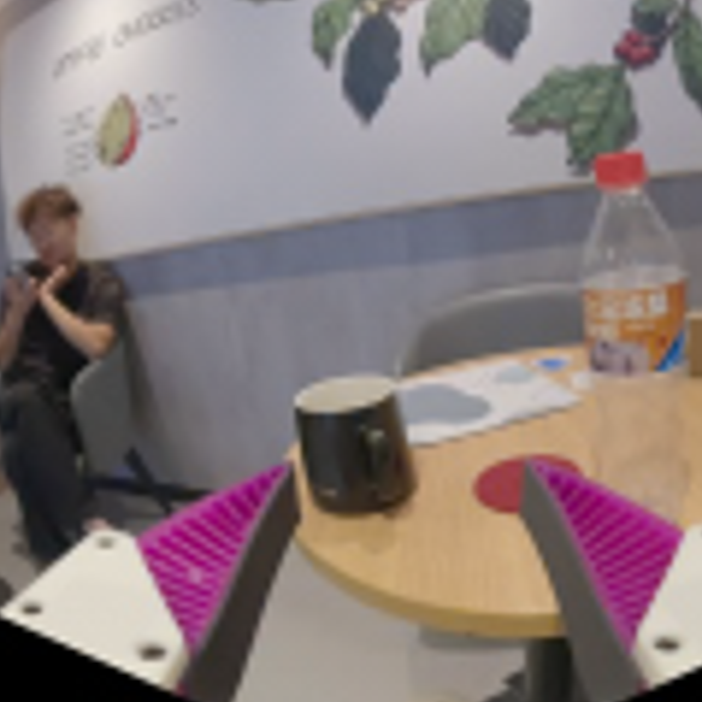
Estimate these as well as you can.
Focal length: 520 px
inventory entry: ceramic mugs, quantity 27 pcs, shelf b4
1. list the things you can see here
mug, bottle, table, printed sheet, red circle, chairs, person, wall mural, gripper fingers
2. Identify the one closer to the camera: pixel column 474, row 409 or pixel column 451, row 669.
pixel column 474, row 409
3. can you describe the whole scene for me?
it looks like a café, with a round wooden table that has a dark mug, a printed sheet, a red circle and a bottle with a red cap on it. a person in dark clothes sits off to the left, and the wall behind has a mural of leaves and berries. two pink and grey gripper fingers stick into view from the bottom.
4. What's farther from the viewpoint: the round wooden table near column 451, row 551 or the dark cup near column 356, row 445?
dark cup
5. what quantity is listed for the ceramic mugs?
27 pcs
6. What is the distance between the camera and pixel column 321, row 56? I need it in feet.
4.6
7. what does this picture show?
a gripper with pink ribbed fingers reaches toward a round table holding a dark mug and a plastic bottle, with a person sitting in the background.
